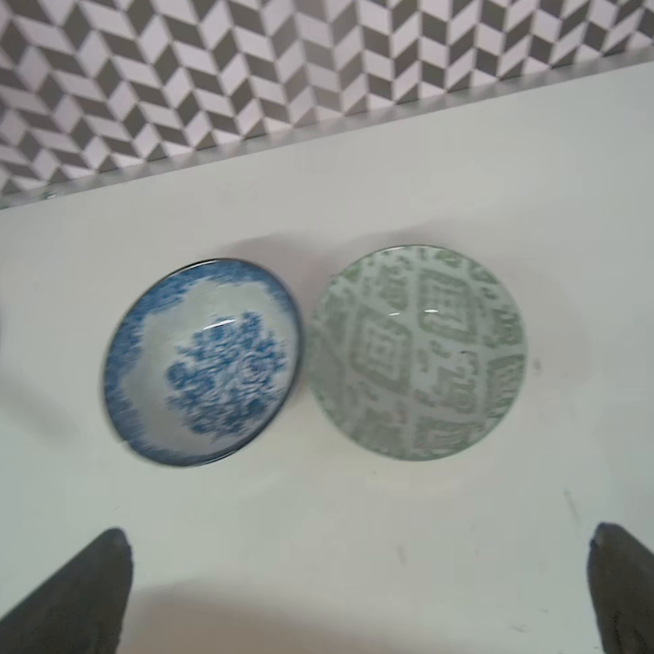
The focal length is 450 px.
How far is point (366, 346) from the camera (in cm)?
28.9
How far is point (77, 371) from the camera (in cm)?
33.1
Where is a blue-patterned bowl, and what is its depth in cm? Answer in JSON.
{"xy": [205, 348], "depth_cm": 30.0}
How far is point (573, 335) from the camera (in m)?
0.289
